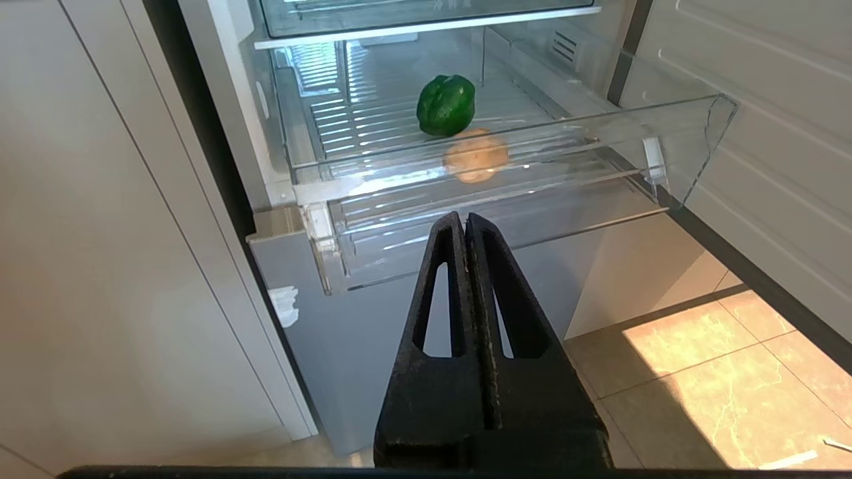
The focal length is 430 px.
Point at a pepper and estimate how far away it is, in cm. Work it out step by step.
Location: (446, 104)
Opposite edges: (417, 106), (474, 106)
Span in the image = 474 - 417 = 57 px
Real span ~ 8.2 cm
Distance = focal length * real span / span in the image = 430 * 8.2 / 57 = 61.9 cm
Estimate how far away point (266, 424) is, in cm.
102.1
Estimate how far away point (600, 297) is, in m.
1.099
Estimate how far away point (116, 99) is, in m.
0.481
